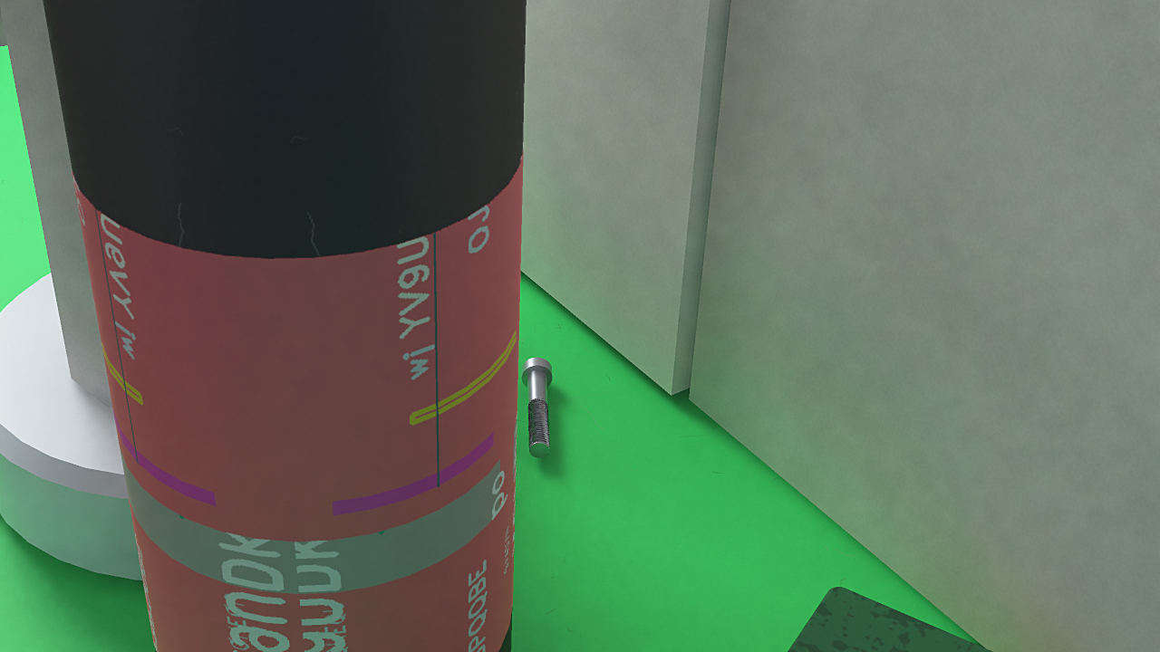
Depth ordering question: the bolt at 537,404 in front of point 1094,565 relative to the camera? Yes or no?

No.

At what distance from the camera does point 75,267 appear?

It's 35.4 cm away.

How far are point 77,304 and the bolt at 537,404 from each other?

Around 13.3 cm.

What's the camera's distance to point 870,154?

Depth: 34.7 cm.

